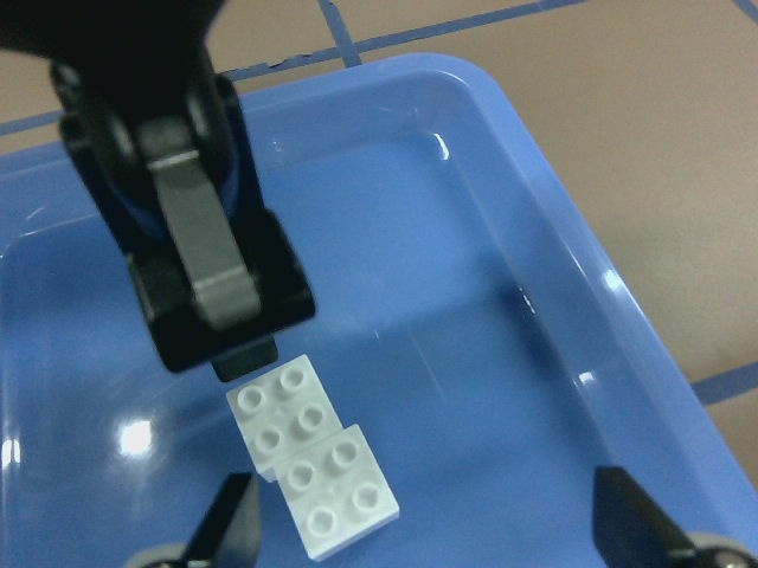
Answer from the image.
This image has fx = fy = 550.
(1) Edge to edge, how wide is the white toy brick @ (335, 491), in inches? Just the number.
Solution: 1.2
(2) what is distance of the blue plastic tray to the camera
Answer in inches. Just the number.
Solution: 8.9
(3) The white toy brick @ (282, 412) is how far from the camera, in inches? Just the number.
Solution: 7.6
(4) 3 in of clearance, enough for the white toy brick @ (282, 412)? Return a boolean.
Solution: True
